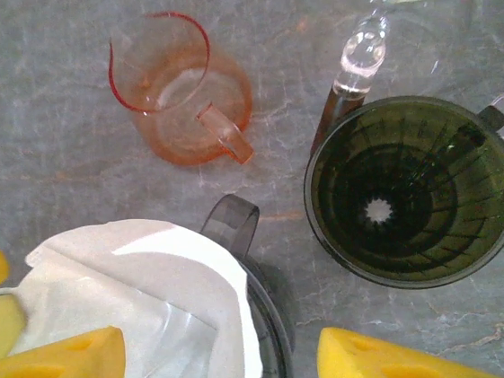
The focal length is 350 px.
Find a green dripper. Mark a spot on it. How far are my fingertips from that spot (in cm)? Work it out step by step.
Where the fingertips would meet: pixel (221, 344), depth ≈ 9.3 cm
Green dripper: pixel (405, 189), depth ≈ 24.6 cm
Ahead = object depth − fingertip depth = 24.6 − 9.3 = 15.3 cm
Right of the fingertips ≈ 13.0 cm
Down from the fingertips ≈ -5.2 cm
Distance = √(ahead² + right² + down²) = √(15.3² + 13.0² + (-5.2)²) = 20.7 cm
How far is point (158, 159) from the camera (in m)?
0.323
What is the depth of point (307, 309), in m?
0.270
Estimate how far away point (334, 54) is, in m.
0.293
